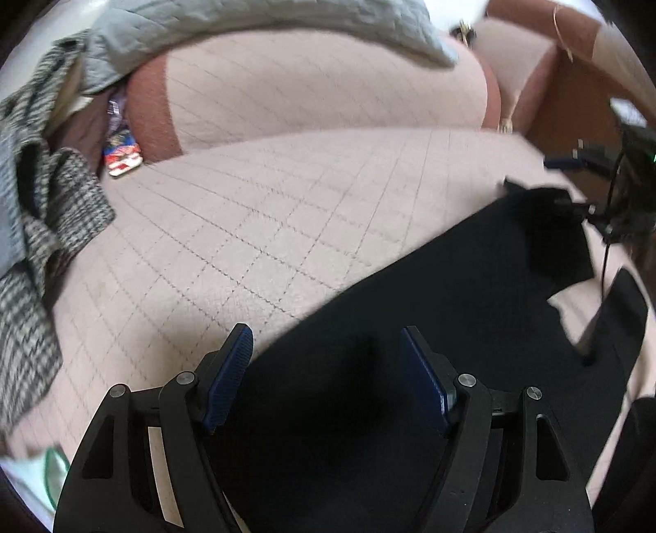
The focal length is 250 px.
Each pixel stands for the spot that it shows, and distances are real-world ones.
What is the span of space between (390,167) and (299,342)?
242 millimetres

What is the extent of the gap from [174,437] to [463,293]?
6.74 inches

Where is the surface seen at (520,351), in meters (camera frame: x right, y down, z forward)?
(0.127, 0.054, 0.122)

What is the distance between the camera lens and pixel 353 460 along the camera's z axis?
0.099m

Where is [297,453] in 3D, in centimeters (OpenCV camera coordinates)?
(-1.4, 9.4, 10.2)

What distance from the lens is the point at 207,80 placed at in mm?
268

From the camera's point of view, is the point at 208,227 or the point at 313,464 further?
the point at 208,227

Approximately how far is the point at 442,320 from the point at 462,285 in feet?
0.102

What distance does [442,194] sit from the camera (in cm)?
26.2

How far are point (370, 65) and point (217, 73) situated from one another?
0.244 meters

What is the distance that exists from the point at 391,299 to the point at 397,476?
106 millimetres

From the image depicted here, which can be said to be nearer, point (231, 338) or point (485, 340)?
point (231, 338)

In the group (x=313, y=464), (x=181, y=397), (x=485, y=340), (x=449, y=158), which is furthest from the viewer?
(x=449, y=158)

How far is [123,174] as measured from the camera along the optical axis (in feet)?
0.902

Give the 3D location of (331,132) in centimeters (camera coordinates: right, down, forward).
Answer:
(0.9, -21.4, 36.0)

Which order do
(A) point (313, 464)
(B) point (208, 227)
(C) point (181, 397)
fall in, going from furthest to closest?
(B) point (208, 227), (A) point (313, 464), (C) point (181, 397)

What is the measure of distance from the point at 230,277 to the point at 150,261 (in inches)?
3.44

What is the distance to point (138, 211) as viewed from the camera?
233mm

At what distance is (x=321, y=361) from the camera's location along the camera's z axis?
0.132 m

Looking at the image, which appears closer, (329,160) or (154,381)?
(154,381)

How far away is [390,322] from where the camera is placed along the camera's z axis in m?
0.144

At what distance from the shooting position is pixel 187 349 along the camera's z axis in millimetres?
151

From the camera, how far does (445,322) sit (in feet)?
0.465
